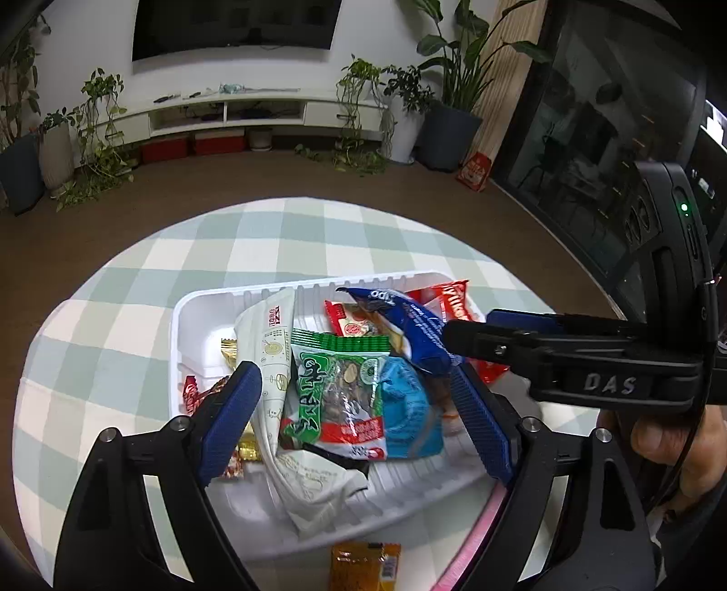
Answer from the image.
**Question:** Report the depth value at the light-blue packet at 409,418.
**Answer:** 16.0 centimetres.

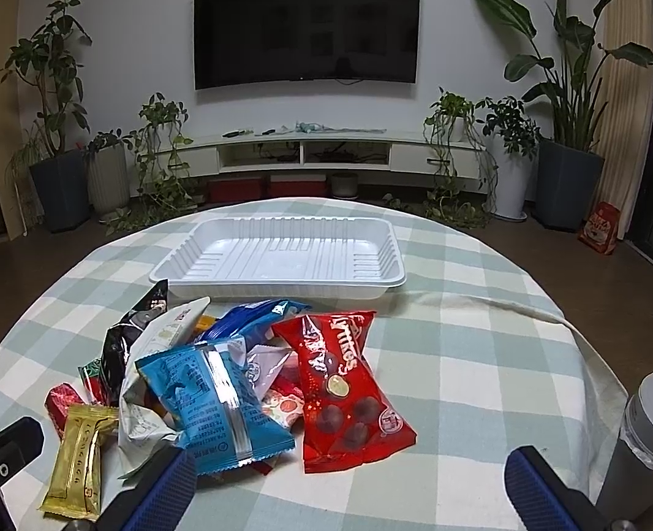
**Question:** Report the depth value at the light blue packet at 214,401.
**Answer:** 20.0 centimetres.

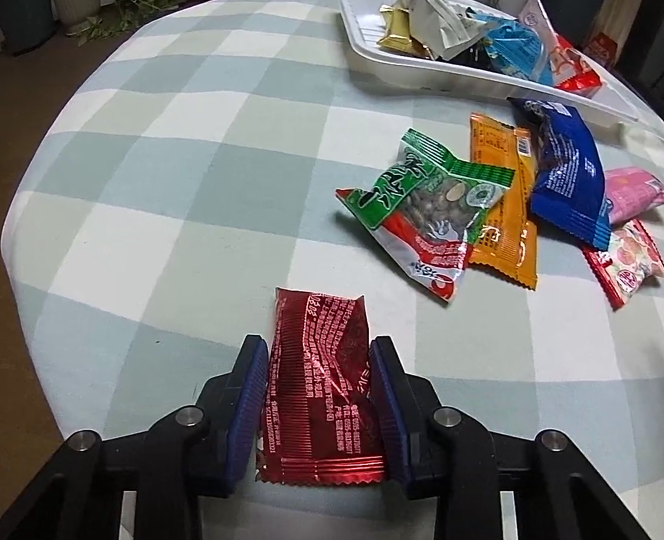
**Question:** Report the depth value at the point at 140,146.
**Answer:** 17.7 centimetres.

